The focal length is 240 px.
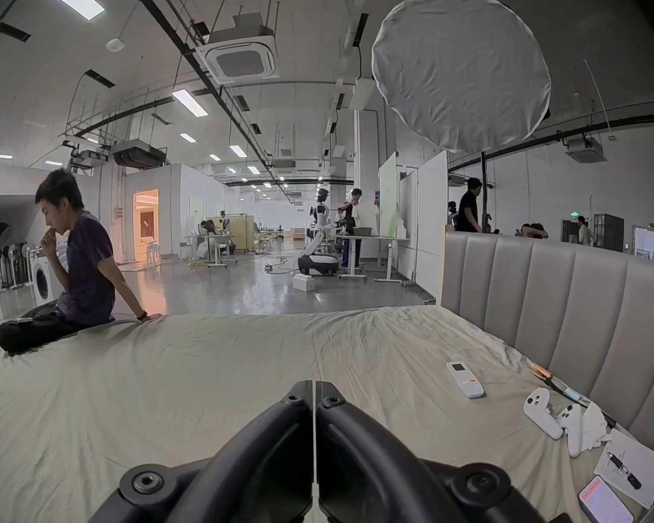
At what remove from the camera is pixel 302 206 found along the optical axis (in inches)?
243.66

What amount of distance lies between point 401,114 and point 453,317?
1009 mm

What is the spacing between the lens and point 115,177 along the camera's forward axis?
486.5cm

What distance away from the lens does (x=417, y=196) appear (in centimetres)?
341.7

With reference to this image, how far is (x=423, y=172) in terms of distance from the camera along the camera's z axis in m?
3.112

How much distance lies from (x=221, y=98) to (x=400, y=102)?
195.18 inches

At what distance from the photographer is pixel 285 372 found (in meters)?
0.549

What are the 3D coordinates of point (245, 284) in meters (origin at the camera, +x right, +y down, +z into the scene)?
(-1.301, 0.356, 3.704)

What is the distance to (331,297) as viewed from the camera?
303.1cm

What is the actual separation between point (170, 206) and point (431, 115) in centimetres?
665.8

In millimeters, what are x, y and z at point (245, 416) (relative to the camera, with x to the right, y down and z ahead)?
(-156, 297, 382)

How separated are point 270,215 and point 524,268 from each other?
6.126 meters

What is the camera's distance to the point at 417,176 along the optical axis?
10.960 ft

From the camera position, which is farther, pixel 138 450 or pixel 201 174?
pixel 201 174

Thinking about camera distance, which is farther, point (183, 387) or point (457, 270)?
point (457, 270)

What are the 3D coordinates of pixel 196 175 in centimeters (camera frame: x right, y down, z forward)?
(-365.9, -252.2, 595.5)

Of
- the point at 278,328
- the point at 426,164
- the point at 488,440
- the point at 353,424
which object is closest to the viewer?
the point at 353,424

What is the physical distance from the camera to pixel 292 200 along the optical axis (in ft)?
20.200

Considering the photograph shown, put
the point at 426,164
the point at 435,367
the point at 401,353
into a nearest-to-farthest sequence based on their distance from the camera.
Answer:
the point at 435,367 < the point at 401,353 < the point at 426,164

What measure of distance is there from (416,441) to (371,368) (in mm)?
255

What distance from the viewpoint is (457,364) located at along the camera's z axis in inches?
21.56

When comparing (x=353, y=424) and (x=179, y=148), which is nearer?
(x=353, y=424)

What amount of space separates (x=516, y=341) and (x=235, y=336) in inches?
36.42
